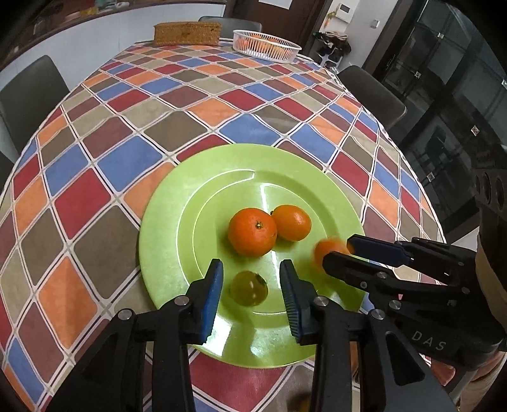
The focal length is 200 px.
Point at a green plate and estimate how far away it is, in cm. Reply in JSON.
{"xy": [165, 228], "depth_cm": 14.7}
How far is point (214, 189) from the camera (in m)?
0.18
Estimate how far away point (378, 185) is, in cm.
28.1
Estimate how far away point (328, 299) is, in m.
0.07
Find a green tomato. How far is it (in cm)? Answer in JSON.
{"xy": [249, 287], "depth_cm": 12.8}
